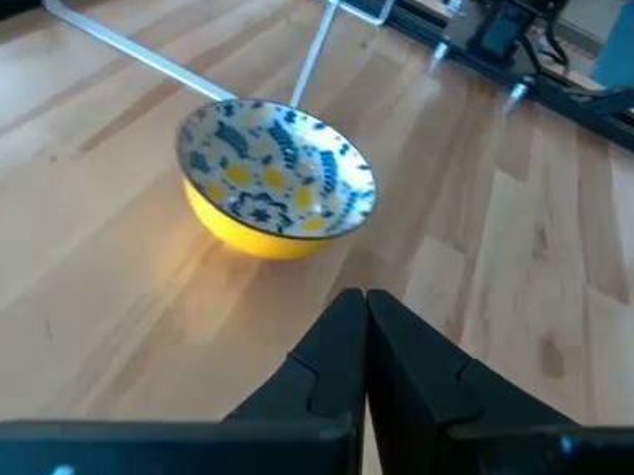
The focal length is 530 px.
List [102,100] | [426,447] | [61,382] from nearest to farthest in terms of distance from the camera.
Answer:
[426,447], [61,382], [102,100]

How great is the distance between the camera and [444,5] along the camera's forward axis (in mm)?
736

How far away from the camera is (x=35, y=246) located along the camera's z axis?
0.282 metres

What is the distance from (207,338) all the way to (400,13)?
1.763 feet

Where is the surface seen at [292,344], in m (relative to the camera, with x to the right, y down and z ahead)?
(-0.013, 0.059, 0.293)

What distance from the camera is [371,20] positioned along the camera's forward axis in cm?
66.0

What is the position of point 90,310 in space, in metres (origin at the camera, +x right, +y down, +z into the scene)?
(-0.113, 0.036, 0.267)

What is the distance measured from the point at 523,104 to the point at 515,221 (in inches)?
9.97

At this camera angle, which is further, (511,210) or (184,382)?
(511,210)

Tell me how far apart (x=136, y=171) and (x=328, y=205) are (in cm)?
12.6

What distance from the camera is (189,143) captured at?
305 mm

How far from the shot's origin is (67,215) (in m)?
0.302

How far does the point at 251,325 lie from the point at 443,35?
507 millimetres

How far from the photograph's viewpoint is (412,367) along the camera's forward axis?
7.2 centimetres

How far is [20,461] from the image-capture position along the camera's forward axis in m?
0.035

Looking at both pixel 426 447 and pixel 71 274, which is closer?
pixel 426 447

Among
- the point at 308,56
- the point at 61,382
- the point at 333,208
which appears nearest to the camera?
the point at 61,382

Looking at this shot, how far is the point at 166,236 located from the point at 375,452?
16.8 centimetres

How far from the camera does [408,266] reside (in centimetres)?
37.0

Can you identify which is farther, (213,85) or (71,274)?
(213,85)

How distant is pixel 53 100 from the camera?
36.4 centimetres

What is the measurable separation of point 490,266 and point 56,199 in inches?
11.78

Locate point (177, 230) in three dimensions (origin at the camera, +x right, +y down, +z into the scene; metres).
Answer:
(-0.084, -0.004, 0.321)
